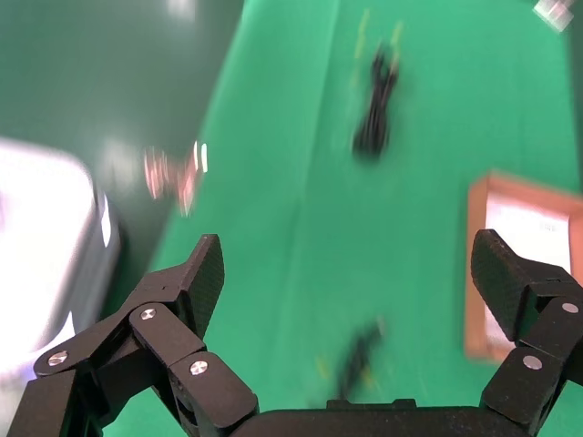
| farther target (the point at x=399, y=250, the point at x=415, y=25) | The point at x=415, y=25 |
| Euclidean the point at x=146, y=179–the point at x=51, y=223 | 10.9 cm |
| Distance (the point at x=523, y=42, the point at x=399, y=250) | 48.3 cm |
| viewer distance to the point at x=510, y=167 | 57.8 cm |
| the point at x=523, y=42 or the point at x=200, y=101 farther away | The point at x=523, y=42 |
| the point at x=51, y=223 or the point at x=146, y=179 in front | The point at x=51, y=223 |
